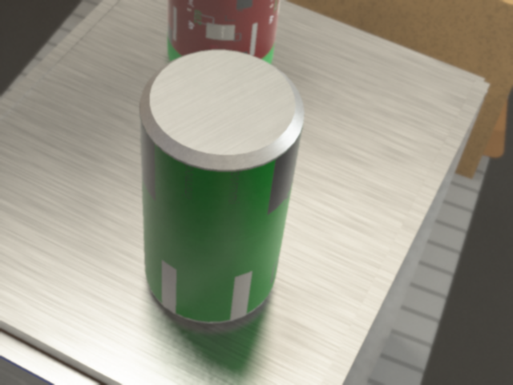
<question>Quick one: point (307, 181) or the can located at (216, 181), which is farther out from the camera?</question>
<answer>Point (307, 181) is more distant.</answer>
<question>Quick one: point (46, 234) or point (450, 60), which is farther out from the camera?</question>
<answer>Point (450, 60) is more distant.</answer>
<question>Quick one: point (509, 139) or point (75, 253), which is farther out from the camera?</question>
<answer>Point (509, 139) is more distant.</answer>
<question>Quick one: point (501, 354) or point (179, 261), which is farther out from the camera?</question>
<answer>Point (501, 354) is more distant.</answer>
